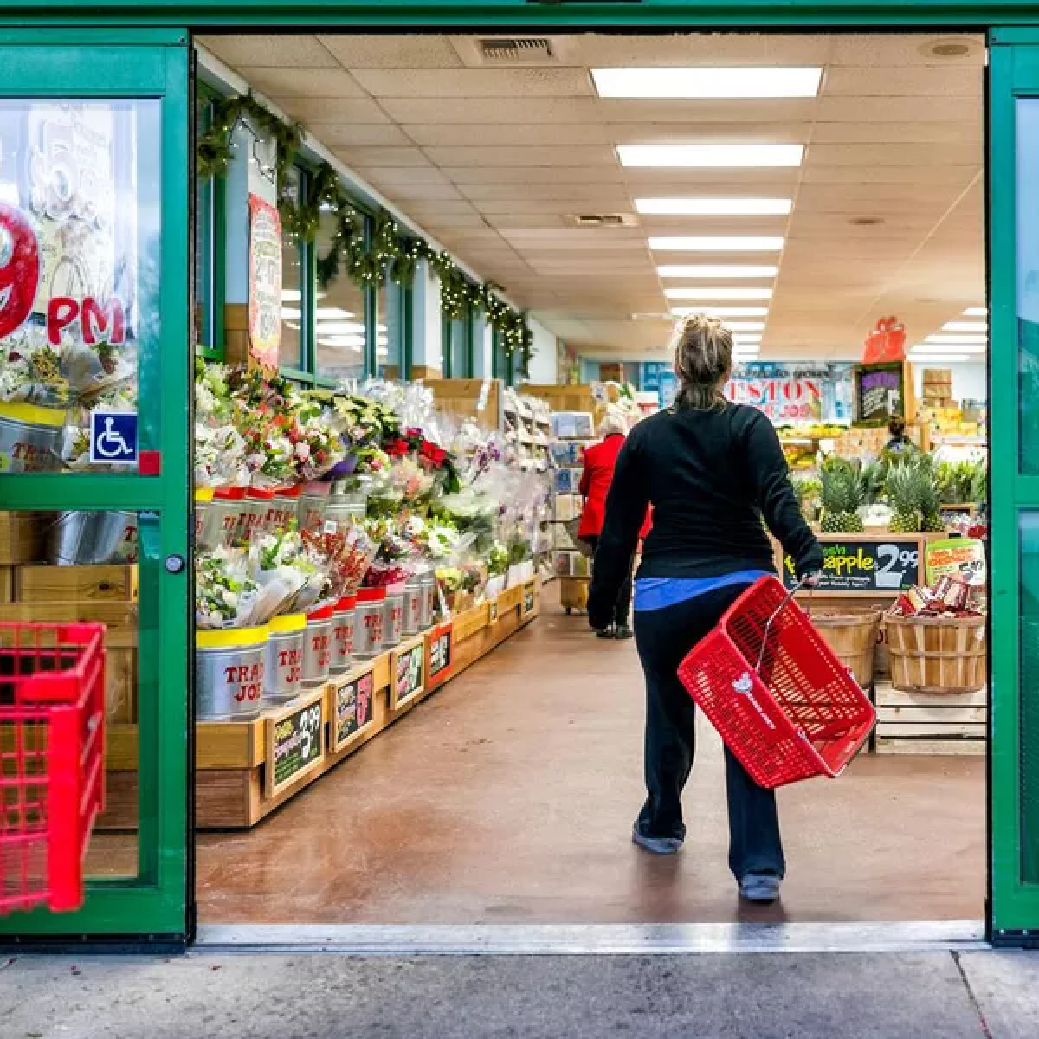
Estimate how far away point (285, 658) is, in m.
4.910
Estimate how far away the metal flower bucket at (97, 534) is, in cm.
432.0
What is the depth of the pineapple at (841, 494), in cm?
619.5
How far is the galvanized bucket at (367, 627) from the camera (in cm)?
608.2
